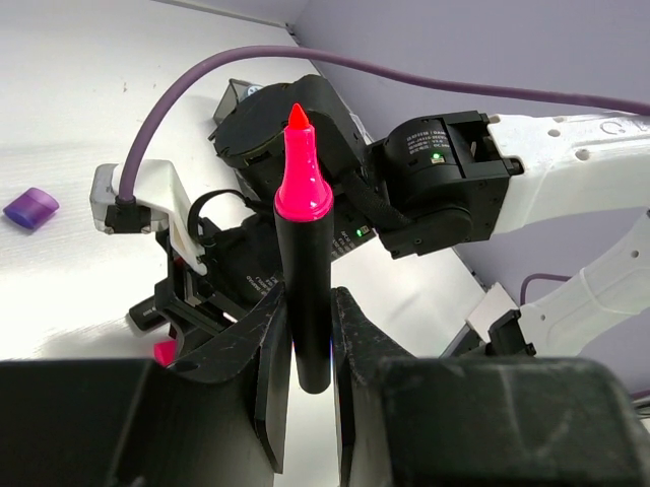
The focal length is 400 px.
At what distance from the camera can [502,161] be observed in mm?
230

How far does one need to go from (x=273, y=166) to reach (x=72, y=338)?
0.745 ft

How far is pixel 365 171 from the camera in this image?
23.2 centimetres

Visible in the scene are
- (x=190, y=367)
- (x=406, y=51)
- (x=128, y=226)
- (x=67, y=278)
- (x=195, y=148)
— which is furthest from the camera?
(x=406, y=51)

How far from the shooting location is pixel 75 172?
0.38 meters

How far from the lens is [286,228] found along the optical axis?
10.7 cm

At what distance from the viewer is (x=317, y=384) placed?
0.139 feet

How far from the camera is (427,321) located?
1.953 ft

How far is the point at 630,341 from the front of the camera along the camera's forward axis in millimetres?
668

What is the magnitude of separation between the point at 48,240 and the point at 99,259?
0.04 meters

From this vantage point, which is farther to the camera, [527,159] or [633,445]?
[527,159]

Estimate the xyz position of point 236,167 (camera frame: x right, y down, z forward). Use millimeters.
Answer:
(-49, -44, 213)

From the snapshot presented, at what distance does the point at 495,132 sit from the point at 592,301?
0.773 feet

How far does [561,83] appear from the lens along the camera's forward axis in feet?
2.10

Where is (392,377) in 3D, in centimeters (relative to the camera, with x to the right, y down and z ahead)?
(0.5, 1.1, 3.4)

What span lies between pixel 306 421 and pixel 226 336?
4.5cm

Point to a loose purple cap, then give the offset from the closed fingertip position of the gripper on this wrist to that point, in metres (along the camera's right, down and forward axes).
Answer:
[30,208], offset (-0.241, -0.050, 0.178)
